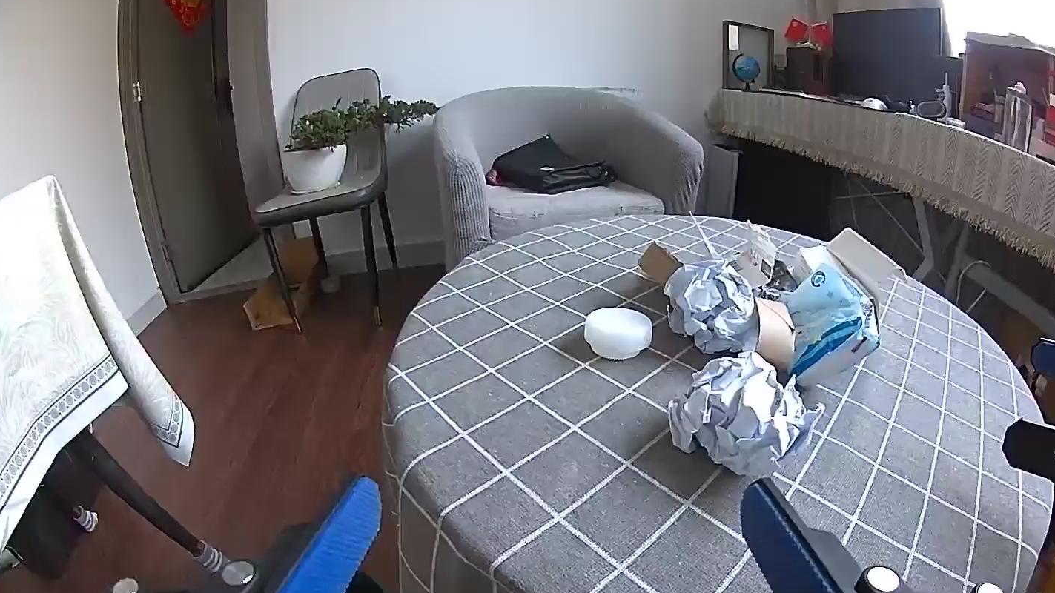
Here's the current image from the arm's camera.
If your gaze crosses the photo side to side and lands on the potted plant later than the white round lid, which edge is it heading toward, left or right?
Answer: Left.
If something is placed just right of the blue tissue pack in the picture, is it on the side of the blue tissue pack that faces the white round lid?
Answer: No.
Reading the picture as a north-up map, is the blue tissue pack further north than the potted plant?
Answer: No.
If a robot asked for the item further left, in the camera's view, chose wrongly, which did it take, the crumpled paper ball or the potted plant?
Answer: The crumpled paper ball.
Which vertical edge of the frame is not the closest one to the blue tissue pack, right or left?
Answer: Left.
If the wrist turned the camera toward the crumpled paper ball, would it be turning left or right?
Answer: Right.
